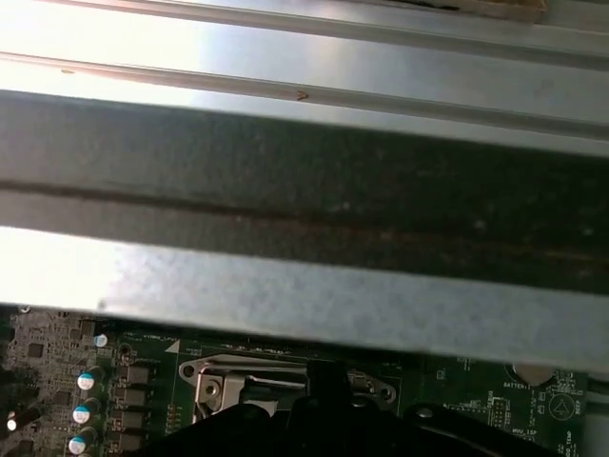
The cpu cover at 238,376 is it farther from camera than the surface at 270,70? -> Nope.
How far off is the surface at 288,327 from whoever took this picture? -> Approx. 33 mm.
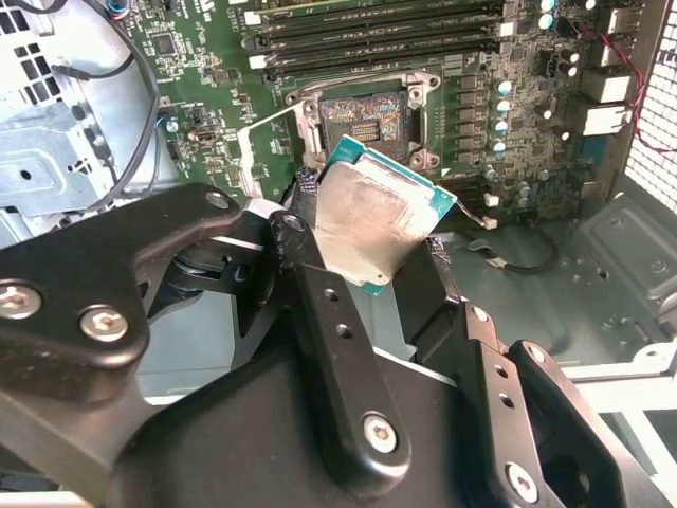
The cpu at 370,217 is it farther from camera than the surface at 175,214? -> Yep.
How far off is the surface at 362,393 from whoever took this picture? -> Approx. 66 mm.
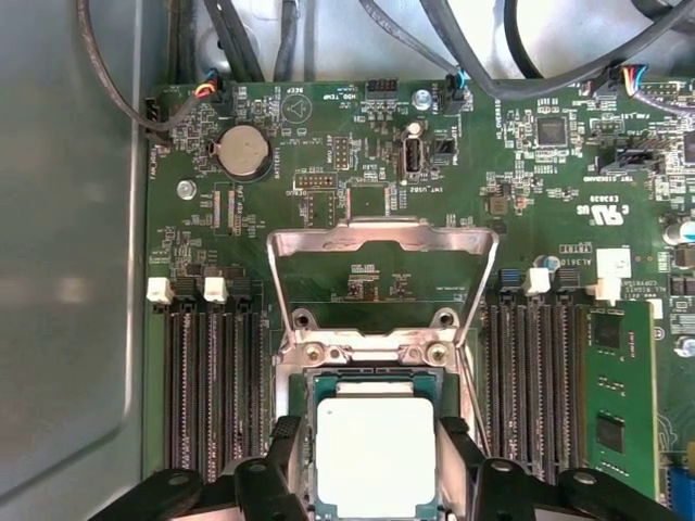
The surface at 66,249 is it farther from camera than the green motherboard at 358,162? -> Nope.
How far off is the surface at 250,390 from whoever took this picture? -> Approx. 165 mm.
